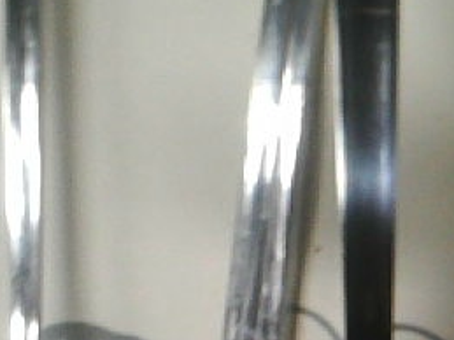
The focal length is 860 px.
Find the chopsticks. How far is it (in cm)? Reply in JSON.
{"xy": [274, 158], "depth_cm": 15.3}
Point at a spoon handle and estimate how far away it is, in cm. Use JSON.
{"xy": [368, 158], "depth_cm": 9.8}
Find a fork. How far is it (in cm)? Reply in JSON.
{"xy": [23, 249], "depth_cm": 17.3}
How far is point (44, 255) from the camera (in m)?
0.173
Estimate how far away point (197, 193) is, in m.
0.160
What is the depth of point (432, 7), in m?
0.138
